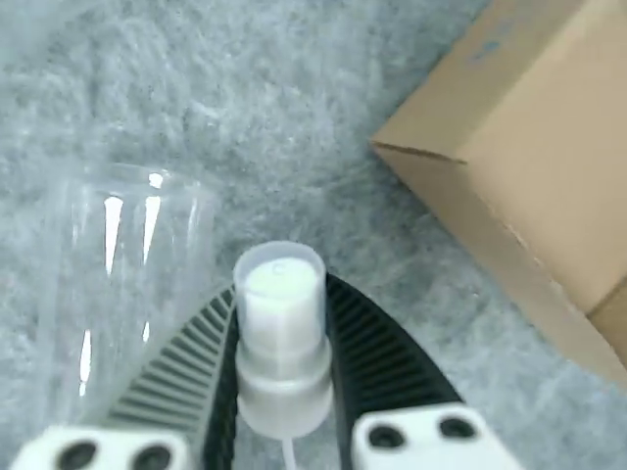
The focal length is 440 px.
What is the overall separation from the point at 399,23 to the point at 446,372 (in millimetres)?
147

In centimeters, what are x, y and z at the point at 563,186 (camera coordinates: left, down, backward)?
(-10.9, -2.2, -19.3)

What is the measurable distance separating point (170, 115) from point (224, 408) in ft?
0.31

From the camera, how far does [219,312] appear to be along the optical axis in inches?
4.54

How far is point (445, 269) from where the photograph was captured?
0.19 meters

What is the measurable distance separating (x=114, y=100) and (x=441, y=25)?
11.7cm

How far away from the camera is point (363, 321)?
110 mm

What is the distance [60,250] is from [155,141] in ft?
0.15

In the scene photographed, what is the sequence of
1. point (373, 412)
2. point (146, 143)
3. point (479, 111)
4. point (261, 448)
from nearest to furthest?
point (373, 412), point (479, 111), point (146, 143), point (261, 448)

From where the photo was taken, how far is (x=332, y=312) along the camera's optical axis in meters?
0.12

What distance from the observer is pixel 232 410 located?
0.10 m

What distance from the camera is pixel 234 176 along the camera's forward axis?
0.15 meters

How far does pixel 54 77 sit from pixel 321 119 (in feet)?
0.28

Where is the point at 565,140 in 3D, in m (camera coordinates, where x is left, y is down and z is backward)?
(-0.107, -0.041, -0.188)

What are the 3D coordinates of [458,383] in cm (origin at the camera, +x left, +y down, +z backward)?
(-6.7, 6.7, -20.5)

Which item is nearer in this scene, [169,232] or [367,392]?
[367,392]

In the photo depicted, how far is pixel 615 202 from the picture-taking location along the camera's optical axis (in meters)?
0.20

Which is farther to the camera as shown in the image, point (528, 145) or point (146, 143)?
point (528, 145)

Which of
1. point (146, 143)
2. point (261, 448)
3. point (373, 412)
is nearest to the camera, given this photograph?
point (373, 412)

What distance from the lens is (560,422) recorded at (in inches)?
9.16

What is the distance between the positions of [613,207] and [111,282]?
0.22 meters

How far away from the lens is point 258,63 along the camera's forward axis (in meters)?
0.15
